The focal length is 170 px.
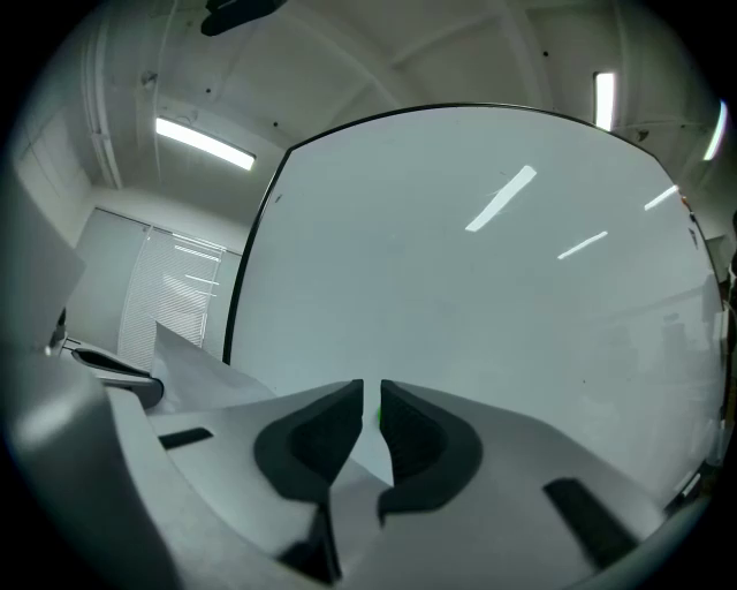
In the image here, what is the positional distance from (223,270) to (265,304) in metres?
2.74

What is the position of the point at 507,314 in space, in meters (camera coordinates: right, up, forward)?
(0.122, -0.017, 0.132)

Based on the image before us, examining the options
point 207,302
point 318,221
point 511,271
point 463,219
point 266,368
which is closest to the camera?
point 511,271

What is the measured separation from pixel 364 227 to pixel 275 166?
118.51 inches

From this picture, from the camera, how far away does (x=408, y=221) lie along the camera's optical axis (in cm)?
18.9

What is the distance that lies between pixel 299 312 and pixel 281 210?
20.8cm

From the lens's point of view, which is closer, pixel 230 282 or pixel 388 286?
pixel 388 286

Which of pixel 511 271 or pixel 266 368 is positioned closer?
pixel 511 271

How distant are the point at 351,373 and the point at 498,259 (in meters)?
0.18

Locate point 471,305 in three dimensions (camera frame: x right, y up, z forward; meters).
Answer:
(0.092, -0.010, 0.145)

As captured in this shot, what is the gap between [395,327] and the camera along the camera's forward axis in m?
0.16

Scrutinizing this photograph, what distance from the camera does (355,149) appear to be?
26.8 centimetres

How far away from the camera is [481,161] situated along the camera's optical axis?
179 mm

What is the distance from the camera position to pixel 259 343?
8.40 inches

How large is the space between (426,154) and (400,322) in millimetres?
245

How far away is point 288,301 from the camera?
0.21m

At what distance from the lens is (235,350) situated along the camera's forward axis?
227 millimetres

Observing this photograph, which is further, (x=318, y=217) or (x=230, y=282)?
(x=230, y=282)

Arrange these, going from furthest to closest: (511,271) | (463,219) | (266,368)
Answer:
(266,368) → (463,219) → (511,271)

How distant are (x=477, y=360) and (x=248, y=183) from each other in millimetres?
3540

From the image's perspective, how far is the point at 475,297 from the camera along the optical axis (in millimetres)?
145

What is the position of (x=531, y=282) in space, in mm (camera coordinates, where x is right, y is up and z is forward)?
(152, 11, 129)

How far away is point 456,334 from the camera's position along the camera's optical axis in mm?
143
